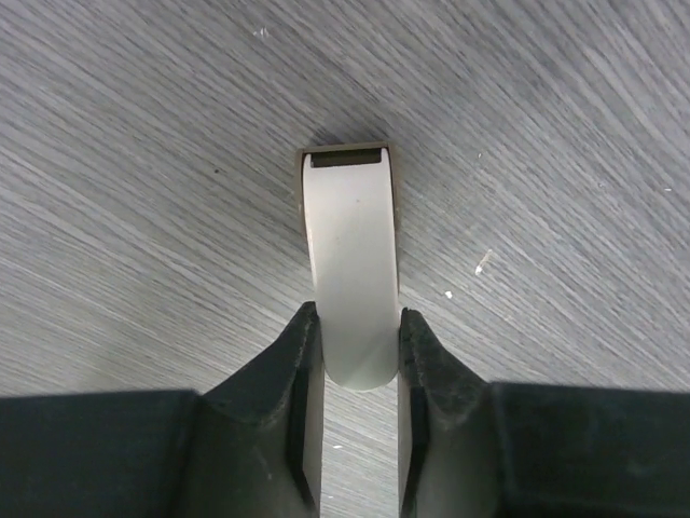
camera to the surface at (x=74, y=158) distance pls
141 mm.

How much farther than the surface at (x=428, y=409) is the surface at (x=378, y=229) from the camera?
43 mm.

How far off is the surface at (x=176, y=471) from whoever took this picture?
39 mm.

Is the surface at (x=441, y=412) more than 100 mm from where the picture was taken? Yes or no?
No.

Quick sanity check: the surface at (x=61, y=445) more than 22 mm out from the camera? Yes or no?
Yes.

Say how far the surface at (x=176, y=471) is from the surface at (x=428, y=409).
42 mm.

Estimate the distance from the camera to the surface at (x=104, y=422).
33 mm.

How far apart, point to point, are the surface at (x=441, y=412) and the surface at (x=104, y=422)?
45 mm.

